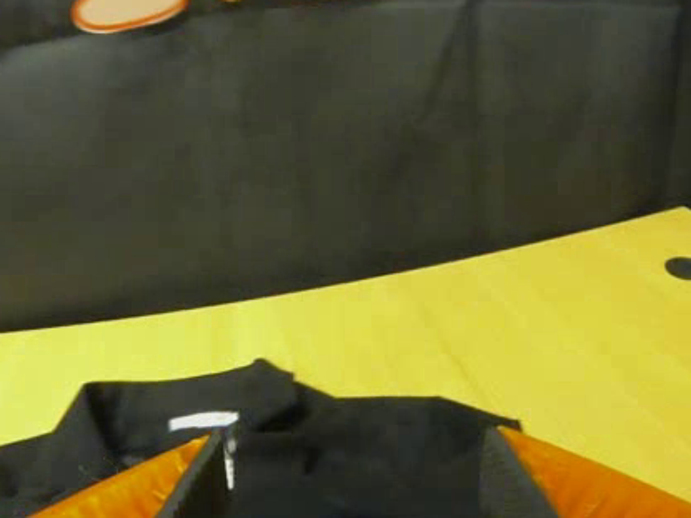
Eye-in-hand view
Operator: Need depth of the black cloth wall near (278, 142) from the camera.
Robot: Looks like 52.5 centimeters.
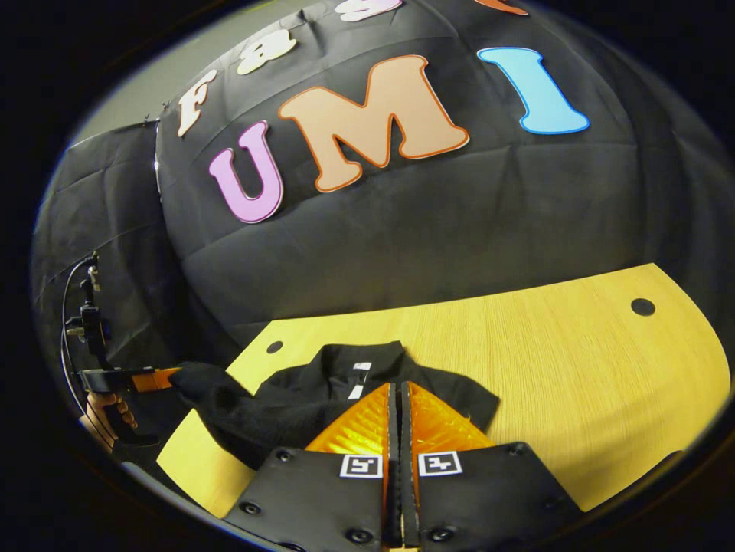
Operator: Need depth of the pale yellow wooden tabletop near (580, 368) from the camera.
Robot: Looks like 23.9 centimeters.
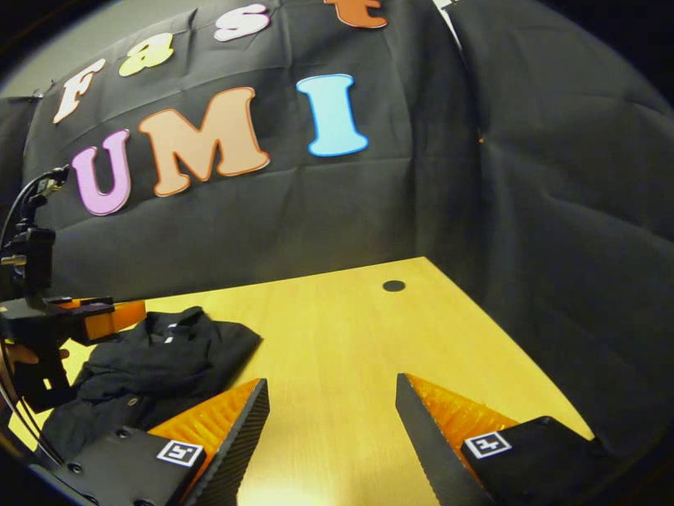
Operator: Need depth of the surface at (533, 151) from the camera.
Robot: Looks like 56.9 centimeters.
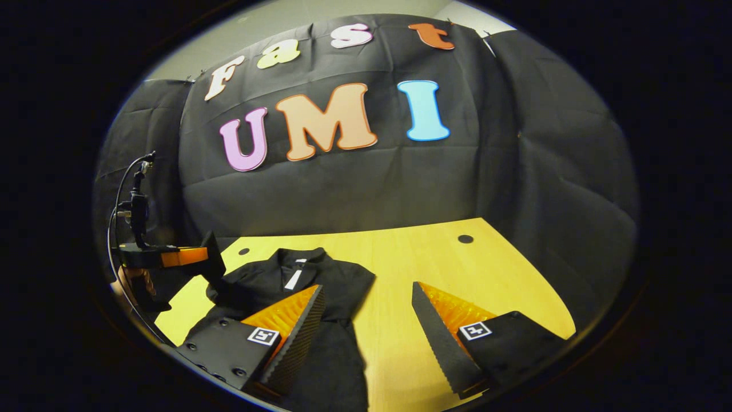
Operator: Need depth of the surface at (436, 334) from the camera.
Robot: Looks like 8.8 centimeters.
